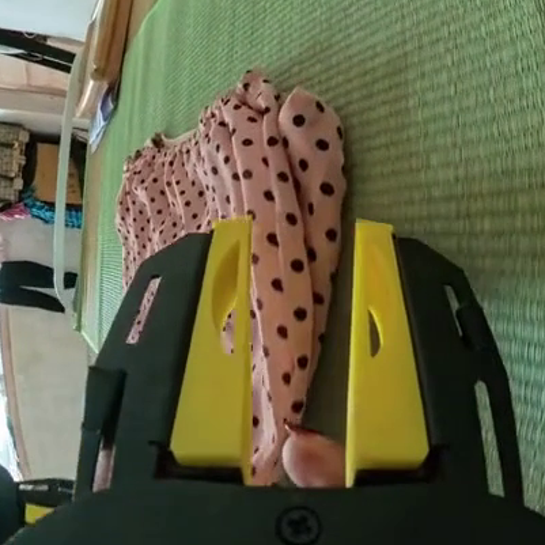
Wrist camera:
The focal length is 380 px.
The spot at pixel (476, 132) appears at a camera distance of 14.1 centimetres.
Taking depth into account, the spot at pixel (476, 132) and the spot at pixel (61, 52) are 162.1 centimetres apart.
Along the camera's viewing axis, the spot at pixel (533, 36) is 11.1 centimetres out.
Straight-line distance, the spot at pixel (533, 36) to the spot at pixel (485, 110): 3.8 centimetres.
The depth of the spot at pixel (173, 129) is 46.8 centimetres.
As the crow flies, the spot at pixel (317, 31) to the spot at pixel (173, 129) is 29.0 centimetres.
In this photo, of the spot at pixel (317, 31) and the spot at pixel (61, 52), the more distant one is the spot at pixel (61, 52).
